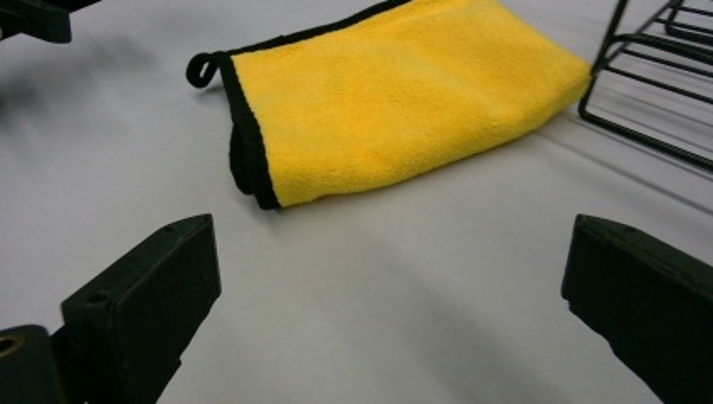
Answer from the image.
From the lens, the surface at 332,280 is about 0.17 meters away.
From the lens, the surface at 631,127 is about 0.20 meters away.
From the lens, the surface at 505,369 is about 0.14 meters away.
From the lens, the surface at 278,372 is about 0.15 meters away.
